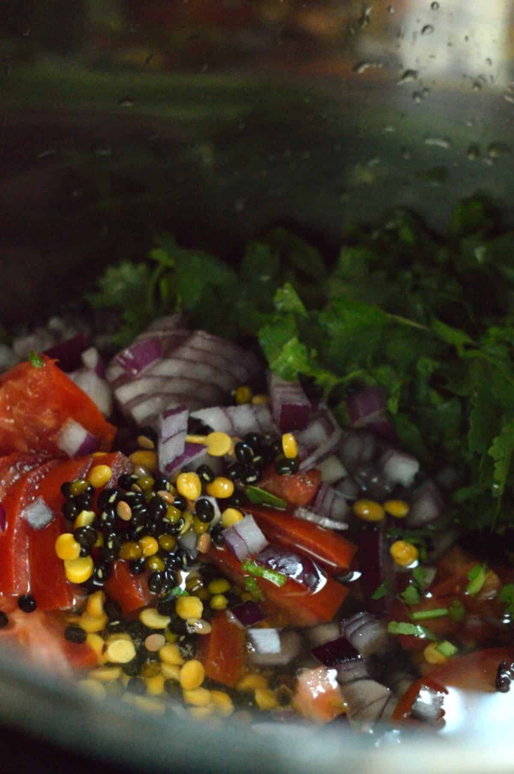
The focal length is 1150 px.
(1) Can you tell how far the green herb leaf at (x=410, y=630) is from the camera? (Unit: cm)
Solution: Roughly 26.9 centimeters
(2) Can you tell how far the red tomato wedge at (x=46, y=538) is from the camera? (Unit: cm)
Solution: Roughly 27.0 centimeters
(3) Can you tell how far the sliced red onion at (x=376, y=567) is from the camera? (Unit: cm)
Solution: Roughly 28.0 centimeters
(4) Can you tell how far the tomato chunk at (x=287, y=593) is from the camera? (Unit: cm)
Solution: Roughly 27.2 centimeters
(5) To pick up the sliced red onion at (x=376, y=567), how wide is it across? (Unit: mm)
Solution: Roughly 8 millimeters
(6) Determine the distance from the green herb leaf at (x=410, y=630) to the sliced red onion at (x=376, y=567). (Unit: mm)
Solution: Roughly 18 millimeters
